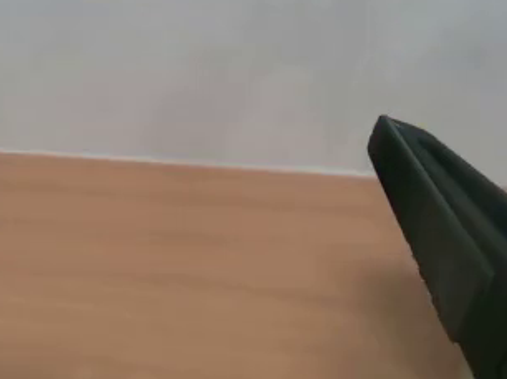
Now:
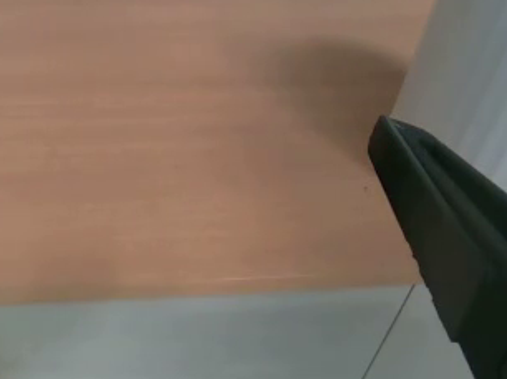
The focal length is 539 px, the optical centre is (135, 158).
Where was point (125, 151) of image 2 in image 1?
[229, 354]
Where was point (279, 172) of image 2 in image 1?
out of view
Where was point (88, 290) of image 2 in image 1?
out of view
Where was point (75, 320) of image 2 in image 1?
out of view
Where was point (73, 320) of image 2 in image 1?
out of view
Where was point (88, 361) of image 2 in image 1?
out of view
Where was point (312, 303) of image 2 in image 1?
out of view
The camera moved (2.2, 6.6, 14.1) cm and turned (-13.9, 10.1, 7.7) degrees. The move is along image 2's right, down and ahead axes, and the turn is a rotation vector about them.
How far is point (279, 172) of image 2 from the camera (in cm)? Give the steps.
Same point in image 1: out of view, so can't triangulate
Depth by eye: about 47.3 cm
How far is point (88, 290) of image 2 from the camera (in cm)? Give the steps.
Same point in image 1: out of view, so can't triangulate
Depth by eye: about 38.2 cm
